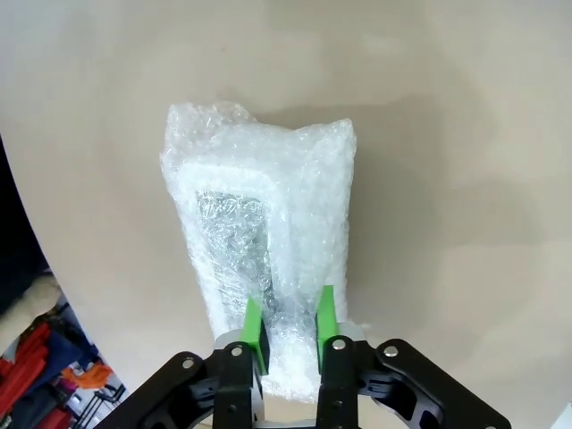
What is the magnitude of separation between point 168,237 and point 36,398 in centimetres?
273.4

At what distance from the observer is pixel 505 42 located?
0.12 metres

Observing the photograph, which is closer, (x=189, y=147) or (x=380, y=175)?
(x=189, y=147)

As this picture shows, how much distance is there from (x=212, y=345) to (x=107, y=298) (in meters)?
0.12

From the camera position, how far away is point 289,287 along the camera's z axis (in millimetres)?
137

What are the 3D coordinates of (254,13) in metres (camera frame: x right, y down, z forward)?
(-0.018, -0.109, 0.148)

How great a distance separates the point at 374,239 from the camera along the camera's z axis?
0.19 metres

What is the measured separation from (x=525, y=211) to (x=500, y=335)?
105 millimetres

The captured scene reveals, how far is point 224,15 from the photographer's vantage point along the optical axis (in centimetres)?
15.1

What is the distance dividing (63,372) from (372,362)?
322.0 cm

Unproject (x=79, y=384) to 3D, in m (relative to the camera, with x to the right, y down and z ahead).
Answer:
(-1.881, 1.484, 2.227)

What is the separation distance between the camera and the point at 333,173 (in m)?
0.13

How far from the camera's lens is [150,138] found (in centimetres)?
19.7

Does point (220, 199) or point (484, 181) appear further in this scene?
point (484, 181)

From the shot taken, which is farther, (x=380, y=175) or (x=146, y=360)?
(x=146, y=360)

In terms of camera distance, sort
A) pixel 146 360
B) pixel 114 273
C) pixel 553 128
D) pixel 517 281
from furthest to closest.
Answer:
pixel 146 360, pixel 114 273, pixel 517 281, pixel 553 128

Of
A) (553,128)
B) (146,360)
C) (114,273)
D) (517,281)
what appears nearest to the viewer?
(553,128)

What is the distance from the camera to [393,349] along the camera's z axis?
9.9 cm

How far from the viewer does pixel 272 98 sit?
0.17 meters

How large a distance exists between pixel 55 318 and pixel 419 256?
2.98m

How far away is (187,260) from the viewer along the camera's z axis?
237 millimetres

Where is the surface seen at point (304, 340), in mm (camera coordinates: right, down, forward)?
(7, 57, 148)

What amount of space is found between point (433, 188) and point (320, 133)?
79 mm
